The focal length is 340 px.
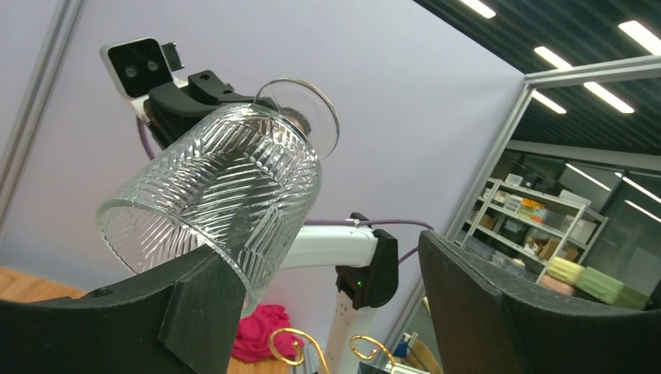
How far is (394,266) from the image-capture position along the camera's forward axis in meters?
0.504

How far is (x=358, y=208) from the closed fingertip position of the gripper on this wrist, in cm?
73.4

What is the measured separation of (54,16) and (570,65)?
3.460 metres

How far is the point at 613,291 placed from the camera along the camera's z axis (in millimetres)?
3011

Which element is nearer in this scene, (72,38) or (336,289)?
(72,38)

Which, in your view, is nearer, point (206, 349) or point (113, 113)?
point (206, 349)

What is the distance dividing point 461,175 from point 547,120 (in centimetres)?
399.9

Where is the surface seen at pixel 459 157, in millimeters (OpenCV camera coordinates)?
(333, -91, 909)

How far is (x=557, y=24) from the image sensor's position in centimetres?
247.6

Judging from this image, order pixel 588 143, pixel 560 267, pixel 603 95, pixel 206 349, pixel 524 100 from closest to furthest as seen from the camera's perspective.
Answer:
pixel 206 349 < pixel 524 100 < pixel 603 95 < pixel 560 267 < pixel 588 143

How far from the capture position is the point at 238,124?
0.175 metres

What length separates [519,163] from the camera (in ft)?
15.918

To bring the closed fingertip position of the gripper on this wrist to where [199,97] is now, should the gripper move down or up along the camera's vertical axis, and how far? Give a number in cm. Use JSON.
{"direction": "up", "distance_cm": 9.2}

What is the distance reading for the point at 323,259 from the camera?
17.36 inches

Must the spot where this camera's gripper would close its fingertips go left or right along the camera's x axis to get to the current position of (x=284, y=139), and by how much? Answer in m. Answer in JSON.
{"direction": "left", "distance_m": 0.027}

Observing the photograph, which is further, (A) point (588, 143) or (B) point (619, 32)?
(A) point (588, 143)

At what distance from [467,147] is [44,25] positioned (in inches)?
38.89

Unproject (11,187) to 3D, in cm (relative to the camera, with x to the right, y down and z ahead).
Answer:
(-70.4, -0.7, 71.9)

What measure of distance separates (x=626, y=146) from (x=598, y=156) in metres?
0.348

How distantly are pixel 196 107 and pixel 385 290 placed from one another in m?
0.386

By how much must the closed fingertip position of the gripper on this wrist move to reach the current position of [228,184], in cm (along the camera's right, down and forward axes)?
(-4.7, -2.1, 0.0)

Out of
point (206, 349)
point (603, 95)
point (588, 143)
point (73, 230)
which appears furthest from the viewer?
point (588, 143)

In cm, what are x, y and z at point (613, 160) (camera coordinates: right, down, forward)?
(330.2, -36.2, 395.5)

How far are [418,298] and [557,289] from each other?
3.231 metres

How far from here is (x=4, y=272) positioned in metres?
0.686

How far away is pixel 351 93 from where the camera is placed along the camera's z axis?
0.817 meters

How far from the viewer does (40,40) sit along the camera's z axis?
2.180ft
